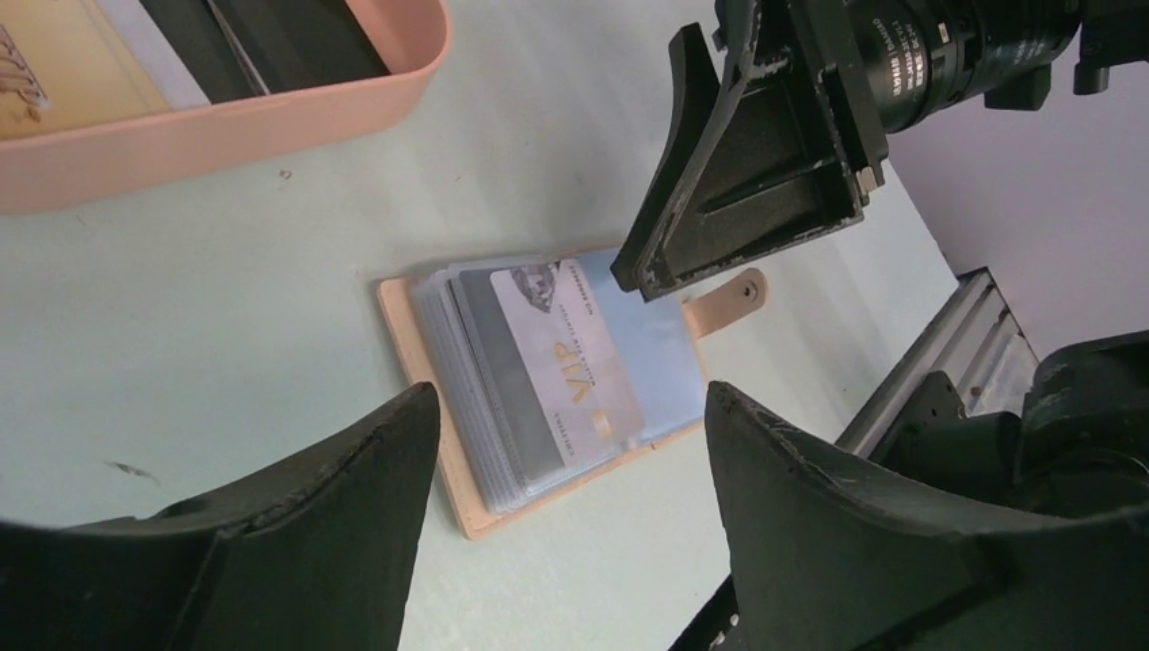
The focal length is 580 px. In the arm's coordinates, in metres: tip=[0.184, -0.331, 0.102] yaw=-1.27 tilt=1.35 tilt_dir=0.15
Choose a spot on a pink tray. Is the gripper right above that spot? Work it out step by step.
Pink tray: pixel (65, 168)
Where the gripper would land: (434, 459)
Gap right in the image ≈ -0.126 m
Gap up in the image ≈ 0.062 m
Image right, in the arm's axes = (cos(yaw), sin(yaw)) = (cos(-1.27), sin(-1.27)) = (0.296, -0.955)
Image up, in the arm's axes = (-sin(yaw), cos(yaw)) = (0.955, 0.296)
Move = gap right × image right + gap up × image up = -0.126 × (0.296, -0.955) + 0.062 × (0.955, 0.296) = (0.022, 0.139) m
Target = tip + move = (0.184, -0.331) + (0.022, 0.139) = (0.206, -0.192) m
Length of the move = √(0.022² + 0.139²) = 0.141 m
Lined up (within 0.02 m)? 0.141 ≥ 0.02, so no
